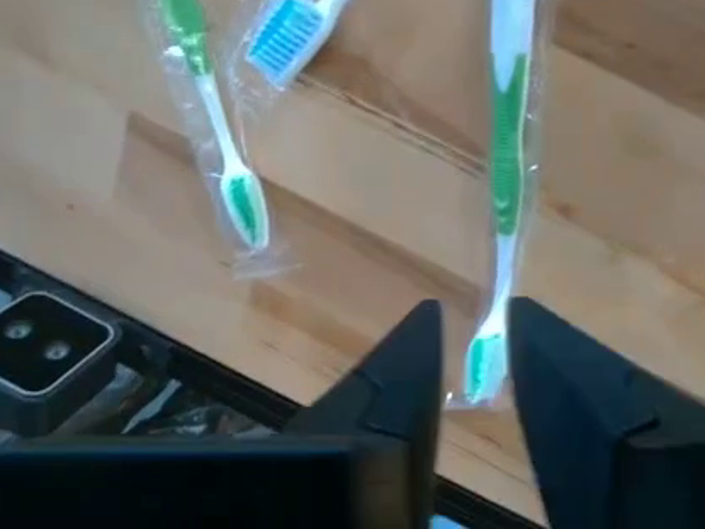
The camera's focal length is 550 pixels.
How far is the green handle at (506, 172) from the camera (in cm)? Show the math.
Physical size ≈ 5.2 cm
Edges: (504, 233), (510, 82)
Size in the image = √((510 - 504)² + (233 - 82)²) = 151 px
Depth = focal length · physical size / size in the image = 550 · 5.2 / 151 = 18.9 cm
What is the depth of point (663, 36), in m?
0.166
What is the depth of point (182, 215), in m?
0.223
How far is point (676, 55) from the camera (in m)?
0.167
